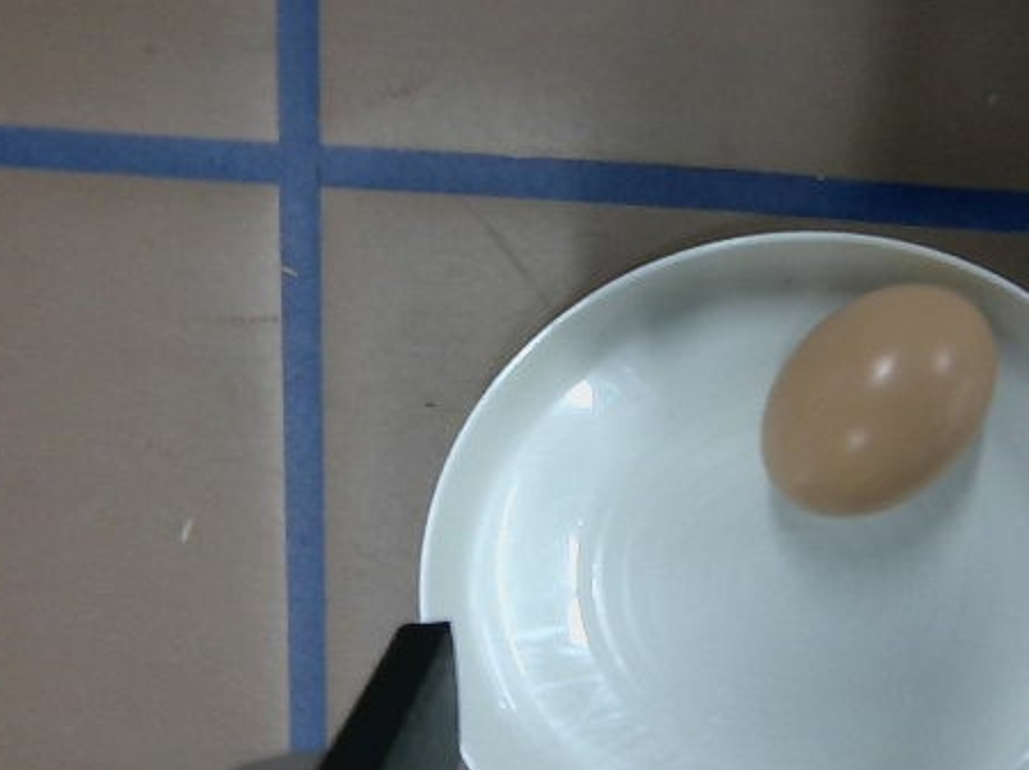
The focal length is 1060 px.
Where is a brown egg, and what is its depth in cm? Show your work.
Pixel: (883, 391)
Edges: (784, 493), (973, 304)
Apparent span = sqrt((973 - 784)**2 + (493 - 304)**2) = 267 px
Actual span ~ 6.1 cm
Depth = focal length * actual span / apparent span = 1060 * 6.1 / 267 = 24.2 cm
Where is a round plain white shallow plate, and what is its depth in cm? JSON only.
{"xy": [712, 670], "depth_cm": 26.9}
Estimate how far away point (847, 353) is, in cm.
22.5
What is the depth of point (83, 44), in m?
0.245
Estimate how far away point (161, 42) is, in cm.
24.5
